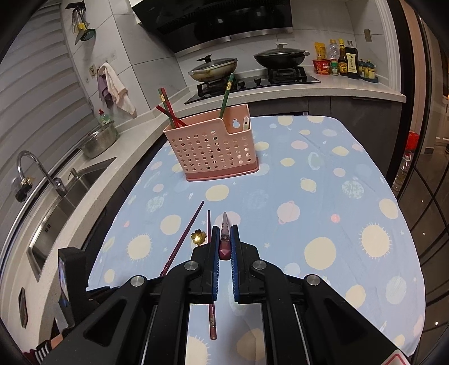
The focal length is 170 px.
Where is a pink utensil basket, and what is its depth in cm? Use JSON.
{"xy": [211, 148], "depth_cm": 36.2}
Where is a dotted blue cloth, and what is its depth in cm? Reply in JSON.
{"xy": [318, 209], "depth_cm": 27.7}
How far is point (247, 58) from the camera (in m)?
1.016
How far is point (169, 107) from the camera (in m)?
0.369
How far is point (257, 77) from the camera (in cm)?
101.6
